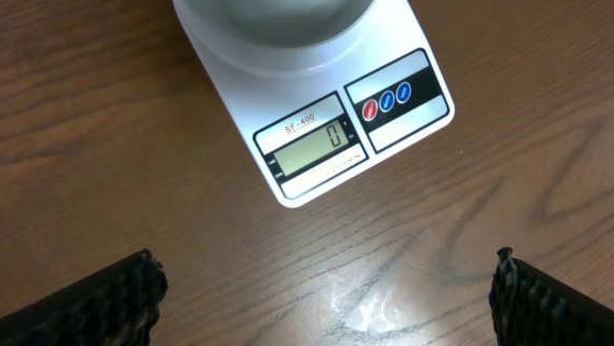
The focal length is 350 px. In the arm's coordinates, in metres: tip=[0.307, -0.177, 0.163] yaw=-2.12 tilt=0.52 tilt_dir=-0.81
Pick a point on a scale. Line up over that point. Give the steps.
Scale: pixel (335, 101)
Going straight down, the gripper lands at: (296, 208)
Error right in the image: about 0.025 m
Error up in the image: about 0.078 m
Image right, in the arm's axes = (cos(yaw), sin(yaw)) = (cos(-2.12), sin(-2.12)) = (-0.522, -0.853)
Image up, in the arm's axes = (-sin(yaw), cos(yaw)) = (0.853, -0.522)
Move = error right * image right + error up * image up = 0.025 * (-0.522, -0.853) + 0.078 * (0.853, -0.522) = (0.053, -0.062) m
Goal = tip + move = (0.307, -0.177) + (0.053, -0.062) = (0.360, -0.239) m
Length of the move = sqrt(0.053^2 + (-0.062)^2) = 0.082 m
Already lined up (within 0.02 m)? 0.082 >= 0.02, so no
